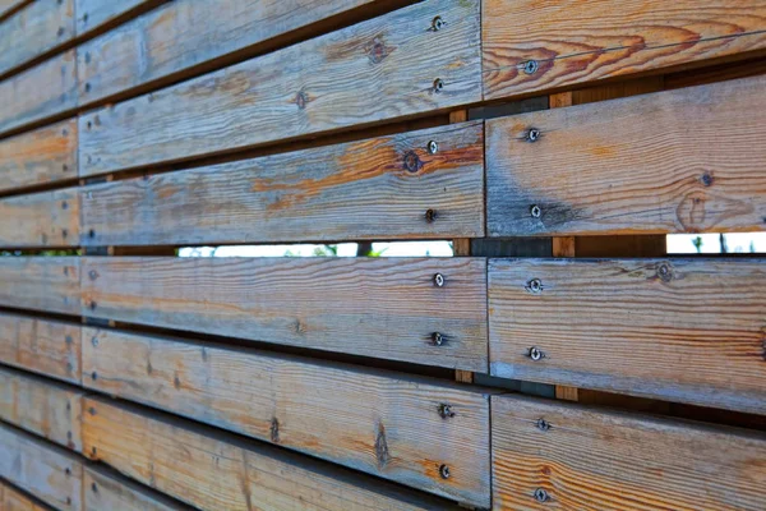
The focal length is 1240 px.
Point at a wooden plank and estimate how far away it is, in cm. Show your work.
Pixel: (305, 409)
Edges: (83, 351), (485, 451)
Size in pixels = sqrt((485 - 83)^2 + (451 - 351)^2) = 414 px
Real size ≈ 58.0 cm
Depth = focal length * real size / size in pixels = 1240 * 58.0 / 414 = 173.7 cm
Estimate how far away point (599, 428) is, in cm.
138.3
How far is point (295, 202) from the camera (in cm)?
177.8
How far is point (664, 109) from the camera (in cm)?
133.3
